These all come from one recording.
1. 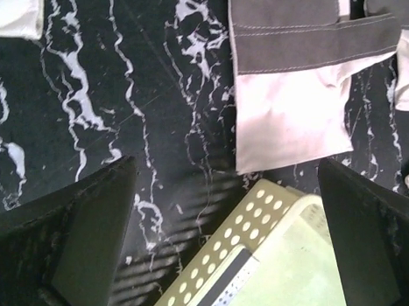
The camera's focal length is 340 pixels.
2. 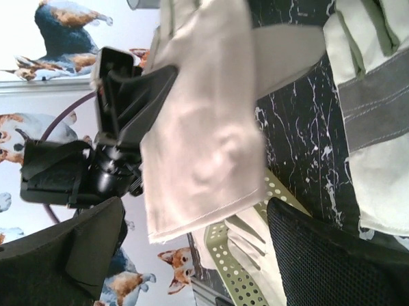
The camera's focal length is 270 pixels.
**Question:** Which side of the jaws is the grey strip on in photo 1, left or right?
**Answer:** Right

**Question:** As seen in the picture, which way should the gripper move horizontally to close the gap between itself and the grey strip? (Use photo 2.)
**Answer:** Right

